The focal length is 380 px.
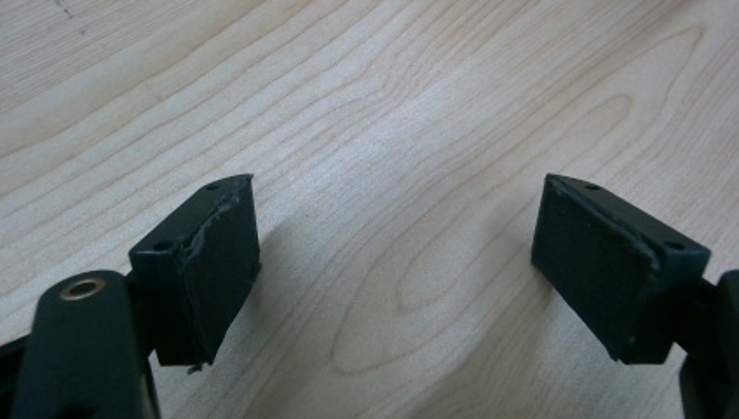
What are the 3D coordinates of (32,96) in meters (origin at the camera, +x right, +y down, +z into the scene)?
(-0.111, -0.037, 0.124)

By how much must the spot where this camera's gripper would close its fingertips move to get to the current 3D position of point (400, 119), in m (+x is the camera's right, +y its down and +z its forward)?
(0.000, -0.031, 0.009)

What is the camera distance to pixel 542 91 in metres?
0.126

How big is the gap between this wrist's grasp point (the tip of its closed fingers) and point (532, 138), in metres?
0.048

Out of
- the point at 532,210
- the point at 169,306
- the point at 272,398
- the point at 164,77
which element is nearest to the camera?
the point at 169,306

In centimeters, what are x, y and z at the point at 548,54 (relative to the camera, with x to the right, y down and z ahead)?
(6.3, -5.5, 13.3)

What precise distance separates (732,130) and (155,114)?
0.184 meters

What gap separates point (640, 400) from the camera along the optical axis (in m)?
0.087

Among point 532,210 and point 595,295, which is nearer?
point 595,295

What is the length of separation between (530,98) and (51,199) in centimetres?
15.0

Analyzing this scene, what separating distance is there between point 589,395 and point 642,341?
37mm

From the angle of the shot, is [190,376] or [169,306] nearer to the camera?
[169,306]

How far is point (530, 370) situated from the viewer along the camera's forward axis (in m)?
0.089

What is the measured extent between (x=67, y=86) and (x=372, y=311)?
0.126m

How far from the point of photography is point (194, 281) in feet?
0.207

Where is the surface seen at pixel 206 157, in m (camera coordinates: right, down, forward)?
(-0.049, -0.016, 0.114)

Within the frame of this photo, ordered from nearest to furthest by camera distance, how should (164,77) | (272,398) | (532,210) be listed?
(272,398) < (532,210) < (164,77)

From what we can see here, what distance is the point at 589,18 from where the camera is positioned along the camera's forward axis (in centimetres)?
14.1

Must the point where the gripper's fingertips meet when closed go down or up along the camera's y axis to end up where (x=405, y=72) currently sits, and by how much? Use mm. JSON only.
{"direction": "up", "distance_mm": 49}

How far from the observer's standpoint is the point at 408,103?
0.123 metres

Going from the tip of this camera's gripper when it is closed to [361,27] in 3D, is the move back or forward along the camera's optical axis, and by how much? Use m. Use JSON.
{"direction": "forward", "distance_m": 0.027}

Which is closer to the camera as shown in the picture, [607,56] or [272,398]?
[272,398]

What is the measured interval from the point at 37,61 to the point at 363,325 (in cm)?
14.4

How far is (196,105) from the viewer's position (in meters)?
0.123

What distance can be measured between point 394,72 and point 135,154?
8.7cm

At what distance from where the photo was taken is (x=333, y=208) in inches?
4.21

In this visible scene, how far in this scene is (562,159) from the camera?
11.4 cm
